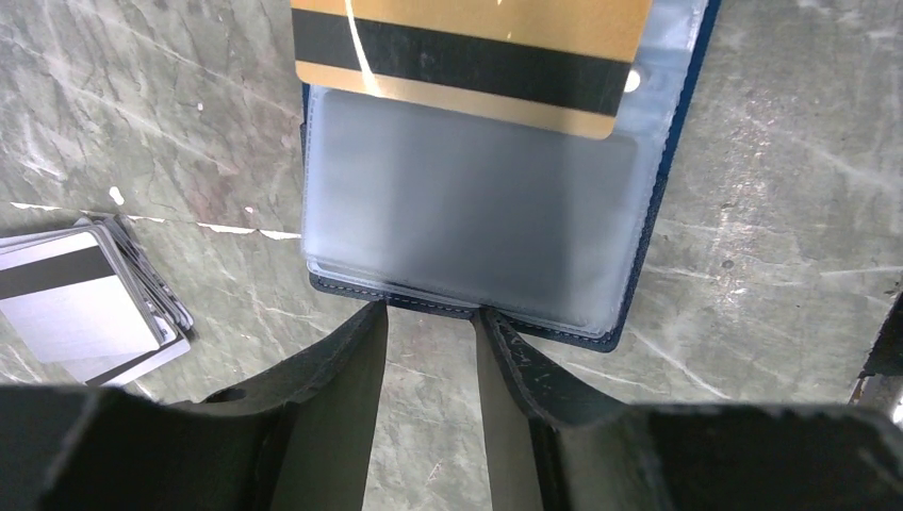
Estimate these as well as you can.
Moving 4 centimeters along the pointing direction, do the gripper's fingertips undershoot the gold card? Format: JSON
=> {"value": false}
Is the navy card holder at (470, 213) outside the sphere of radius 1.7 centimeters centered on the gripper fingertips? Format: JSON
=> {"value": true}
vertically in the picture, does the gold card go down or up to reach the navy card holder at (470, 213)? Format: JSON
=> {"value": "down"}
To avoid a collision with the gold card, should the gripper sidestep left or right? Format: JSON
=> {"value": "left"}
